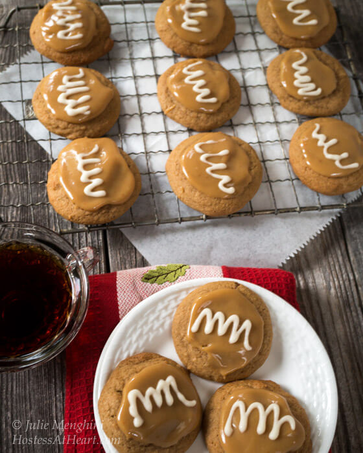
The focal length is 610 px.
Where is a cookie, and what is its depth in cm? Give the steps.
Position in the image: (222, 332)
Opposite edges: (187, 296), (257, 368)
Apparent size = √((257 − 187)² + (368 − 296)²) = 100 px
Physical size ≈ 7.4 cm
Distance from the camera = focal length × physical size / apparent size = 610 × 7.4 / 100 = 45.1 cm
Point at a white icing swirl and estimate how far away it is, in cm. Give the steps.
Position in the image: (261, 419)
Opposite edges: (228, 417), (294, 421)
Apparent size = √((294 − 228)² + (421 − 417)²) = 66 px
Physical size ≈ 4.6 cm
Distance from the camera = focal length × physical size / apparent size = 610 × 4.6 / 66 = 42.5 cm
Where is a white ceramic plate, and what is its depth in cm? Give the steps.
Position in the image: (280, 365)
Opposite edges: (113, 332), (334, 377)
Apparent size = √((334 − 113)² + (377 − 332)²) = 226 px
Physical size ≈ 16.8 cm
Distance from the camera = focal length × physical size / apparent size = 610 × 16.8 / 226 = 45.3 cm
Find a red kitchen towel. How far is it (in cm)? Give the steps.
Position in the image: (113, 310)
Opposite edges: (66, 386), (280, 270)
Apparent size = √((280 − 66)² + (386 − 270)²) = 243 px
Physical size ≈ 18.7 cm
Distance from the camera = focal length × physical size / apparent size = 610 × 18.7 / 243 = 46.9 cm
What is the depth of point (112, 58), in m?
0.55
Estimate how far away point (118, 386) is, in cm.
42.9
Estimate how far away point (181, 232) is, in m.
0.52
